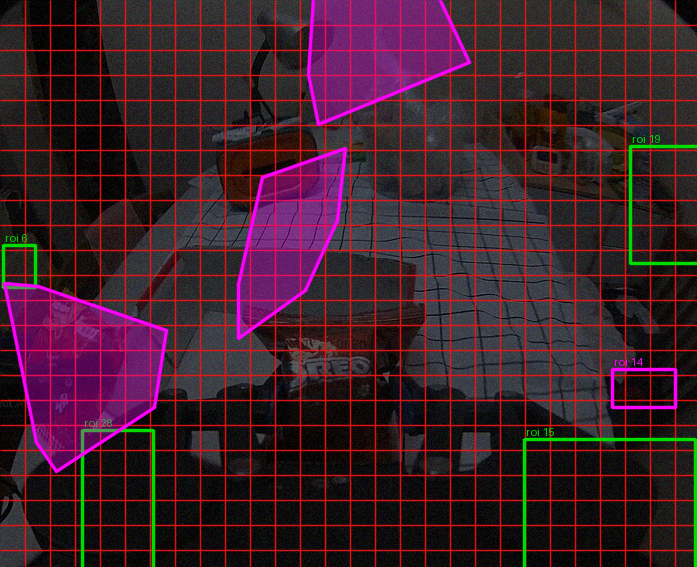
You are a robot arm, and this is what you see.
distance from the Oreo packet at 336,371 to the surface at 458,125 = 55 cm
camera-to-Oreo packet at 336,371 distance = 12 cm
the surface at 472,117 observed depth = 78 cm
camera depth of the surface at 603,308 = 67 cm
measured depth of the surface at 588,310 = 66 cm
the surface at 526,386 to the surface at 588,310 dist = 56 cm
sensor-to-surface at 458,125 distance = 50 cm
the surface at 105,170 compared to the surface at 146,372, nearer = the surface at 146,372
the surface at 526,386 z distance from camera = 31 cm
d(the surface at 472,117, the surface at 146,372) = 96 cm
